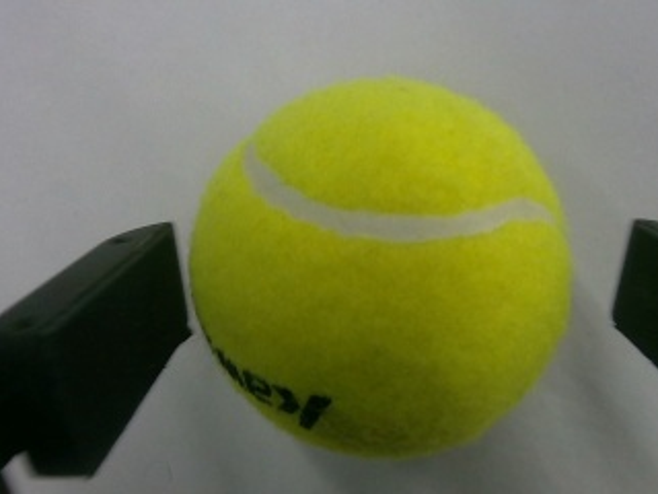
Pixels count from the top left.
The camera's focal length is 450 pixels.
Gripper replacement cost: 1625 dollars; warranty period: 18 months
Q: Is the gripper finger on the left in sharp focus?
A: No, the gripper finger on the left looks blurry.
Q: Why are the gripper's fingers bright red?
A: They aren't red; they're black.
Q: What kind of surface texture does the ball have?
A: Fuzzy, felt-like
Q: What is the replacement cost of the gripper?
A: 1625 dollars
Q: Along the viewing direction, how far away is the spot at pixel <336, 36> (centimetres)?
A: Approximately 12.1 cm.
